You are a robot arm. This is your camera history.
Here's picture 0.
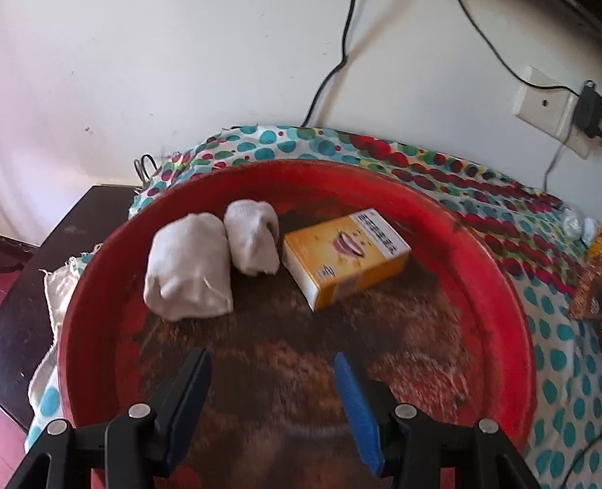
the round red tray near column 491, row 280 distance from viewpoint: 20.4 centimeters
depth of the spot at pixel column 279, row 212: 27.5 centimeters
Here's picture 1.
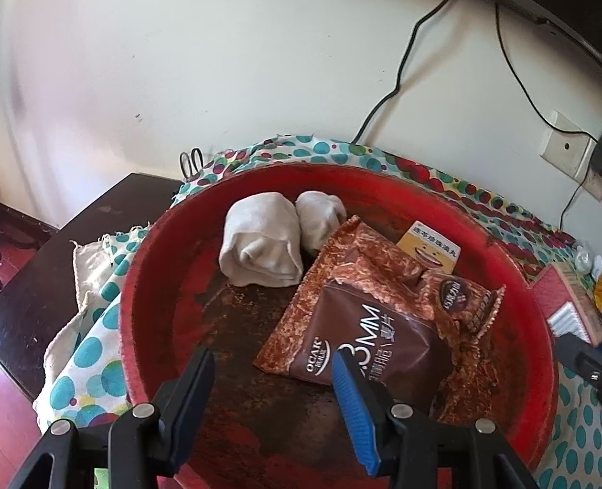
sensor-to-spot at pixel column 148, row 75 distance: 44.5 centimeters
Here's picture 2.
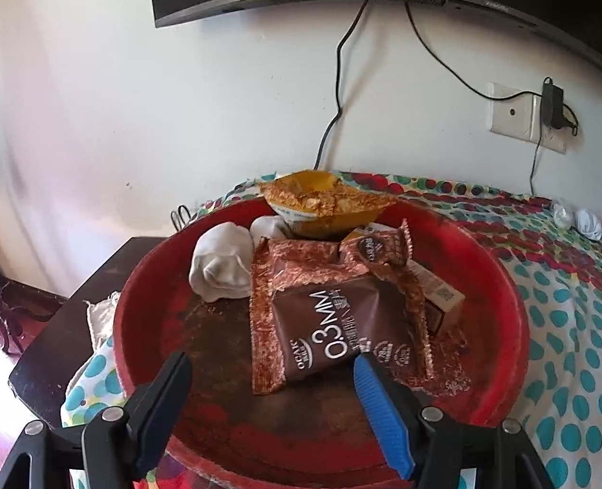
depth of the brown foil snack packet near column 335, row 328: 16.8 centimeters
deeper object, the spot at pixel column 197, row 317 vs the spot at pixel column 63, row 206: the spot at pixel column 63, row 206
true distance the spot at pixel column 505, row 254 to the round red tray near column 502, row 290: 12.4 centimeters
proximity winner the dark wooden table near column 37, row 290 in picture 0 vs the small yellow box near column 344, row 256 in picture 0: the small yellow box
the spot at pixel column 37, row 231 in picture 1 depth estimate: 91.8 centimeters
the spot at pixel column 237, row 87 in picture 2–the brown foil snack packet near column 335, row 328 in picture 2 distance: 44.2 centimeters
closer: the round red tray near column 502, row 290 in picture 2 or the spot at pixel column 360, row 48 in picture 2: the round red tray near column 502, row 290 in picture 2
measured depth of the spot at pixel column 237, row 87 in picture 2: 44.5 centimeters
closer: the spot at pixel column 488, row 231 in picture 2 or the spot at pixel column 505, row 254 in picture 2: the spot at pixel column 505, row 254 in picture 2
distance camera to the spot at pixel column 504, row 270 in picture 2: 20.9 centimeters
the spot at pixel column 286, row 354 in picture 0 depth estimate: 17.9 centimeters
